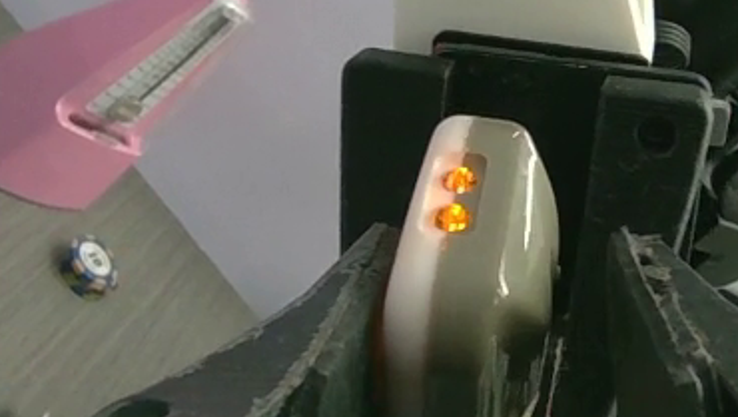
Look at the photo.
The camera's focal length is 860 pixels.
The real-world distance between the spot at pixel x=449, y=280 and the spot at pixel x=659, y=34 is approximately 5.5 inches.
Comparing the spot at pixel x=449, y=280 and the spot at pixel x=318, y=388, the smaller distance from the camera belongs to the spot at pixel x=318, y=388.
Judging by eye, the spot at pixel x=653, y=350 is 3.6 inches from the camera.
The picture puts the spot at pixel x=411, y=342 at a depth of 4.7 inches.
The camera sees the spot at pixel x=312, y=46 at a depth of 31.0 inches.
The spot at pixel x=659, y=34 is at a depth of 9.0 inches.
The estimated depth of the spot at pixel x=375, y=144 from the camera is 6.9 inches.
